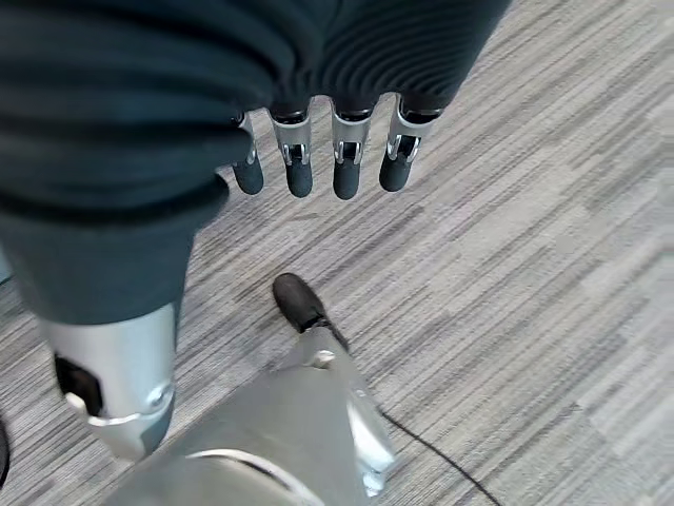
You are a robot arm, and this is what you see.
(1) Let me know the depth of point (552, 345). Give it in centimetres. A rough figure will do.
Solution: 58
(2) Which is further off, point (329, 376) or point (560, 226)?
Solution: point (560, 226)
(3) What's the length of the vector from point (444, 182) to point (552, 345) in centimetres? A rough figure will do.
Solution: 34
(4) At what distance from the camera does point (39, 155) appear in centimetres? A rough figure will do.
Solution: 4
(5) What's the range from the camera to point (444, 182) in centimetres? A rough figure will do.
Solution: 60
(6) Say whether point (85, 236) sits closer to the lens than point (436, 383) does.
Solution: Yes.
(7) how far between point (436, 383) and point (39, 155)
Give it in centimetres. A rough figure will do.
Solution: 62
